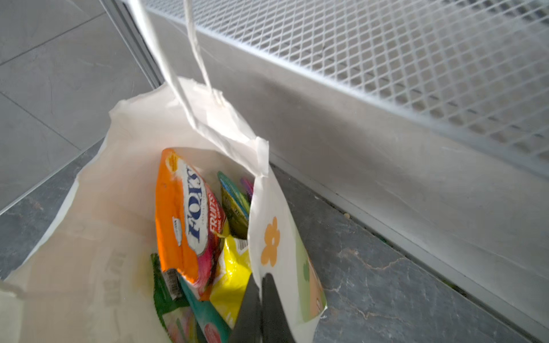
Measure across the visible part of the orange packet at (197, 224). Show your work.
Physical size ≈ 6.3 cm
Edges: (156, 224), (228, 224)
Apparent size = 228 - 156 = 72 px
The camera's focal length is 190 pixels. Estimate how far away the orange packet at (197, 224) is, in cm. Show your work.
Distance from the camera = focal length * physical size / apparent size = 190 * 6.3 / 72 = 16.6 cm
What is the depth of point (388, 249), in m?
0.321
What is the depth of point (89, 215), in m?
0.151
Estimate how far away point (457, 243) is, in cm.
25.6
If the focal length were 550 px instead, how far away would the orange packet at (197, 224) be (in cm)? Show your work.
Distance from the camera = focal length * physical size / apparent size = 550 * 6.3 / 72 = 48.1 cm
